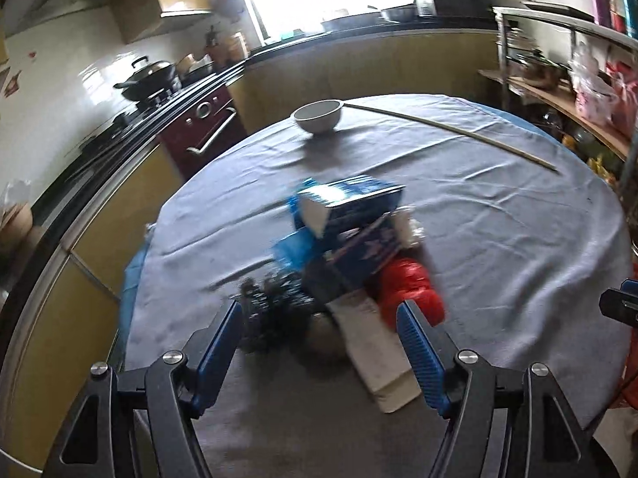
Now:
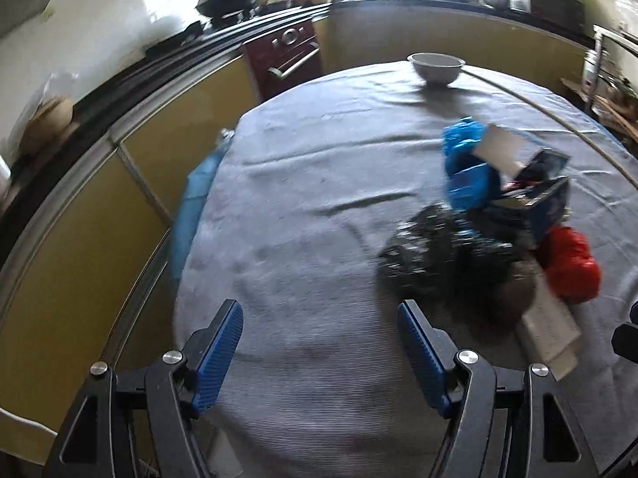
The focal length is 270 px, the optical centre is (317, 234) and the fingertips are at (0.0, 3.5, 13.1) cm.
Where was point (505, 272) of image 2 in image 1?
[307, 324]
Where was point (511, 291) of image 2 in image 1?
[314, 339]
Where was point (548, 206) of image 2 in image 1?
[362, 251]
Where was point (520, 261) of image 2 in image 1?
[321, 312]
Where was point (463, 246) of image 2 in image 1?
[276, 307]
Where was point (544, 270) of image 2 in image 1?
[378, 306]
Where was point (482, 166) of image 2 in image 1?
[298, 233]
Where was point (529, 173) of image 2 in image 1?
[344, 224]
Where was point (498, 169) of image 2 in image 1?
[312, 231]
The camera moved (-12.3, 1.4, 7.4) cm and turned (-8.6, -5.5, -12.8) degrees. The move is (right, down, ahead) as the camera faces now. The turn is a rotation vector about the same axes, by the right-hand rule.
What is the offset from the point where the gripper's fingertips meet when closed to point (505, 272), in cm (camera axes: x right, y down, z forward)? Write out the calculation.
Same point in image 1: (307, 324)
Lens distortion: too large to triangulate
Depth by eye ≈ 14.2 cm
Right of the camera ≈ 12.1 cm
Down from the camera ≈ 2.5 cm
From the fingertips = (right, down, depth) - fingertips = (12.1, 2.5, 14.2) - (0.0, 3.5, 13.1) = (12.1, -1.0, 1.1) cm
Would the fingertips close on that exact spot? no
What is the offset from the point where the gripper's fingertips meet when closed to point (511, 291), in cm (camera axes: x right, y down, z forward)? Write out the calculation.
Same point in image 1: (314, 339)
Lens distortion: too large to triangulate
Depth by eye ≈ 13.6 cm
Right of the camera ≈ 12.3 cm
Down from the camera ≈ 3.6 cm
From the fingertips = (right, down, depth) - fingertips = (12.3, 3.6, 13.6) - (0.0, 3.5, 13.1) = (12.3, 0.1, 0.5) cm
Would the fingertips close on that exact spot? no
